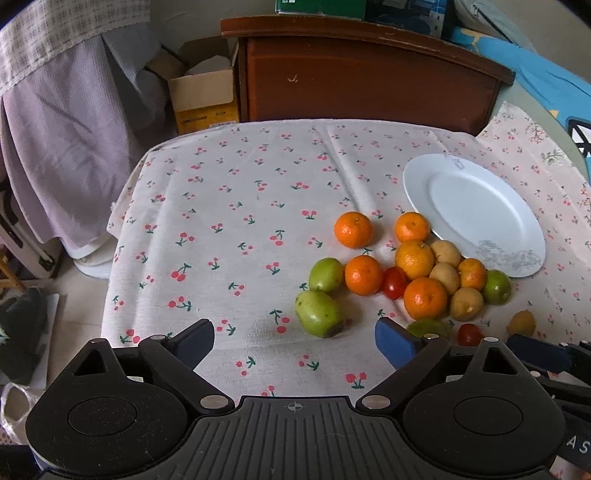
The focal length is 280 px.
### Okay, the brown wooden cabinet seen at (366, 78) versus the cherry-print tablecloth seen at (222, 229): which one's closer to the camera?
Pretty sure it's the cherry-print tablecloth.

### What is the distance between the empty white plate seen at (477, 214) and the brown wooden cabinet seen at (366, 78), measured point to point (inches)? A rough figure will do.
Around 10 in, point to point.

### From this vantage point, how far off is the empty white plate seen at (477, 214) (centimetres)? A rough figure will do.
Somewhere near 27 cm.

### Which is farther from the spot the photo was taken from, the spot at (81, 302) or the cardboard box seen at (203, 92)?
The spot at (81, 302) is farther.

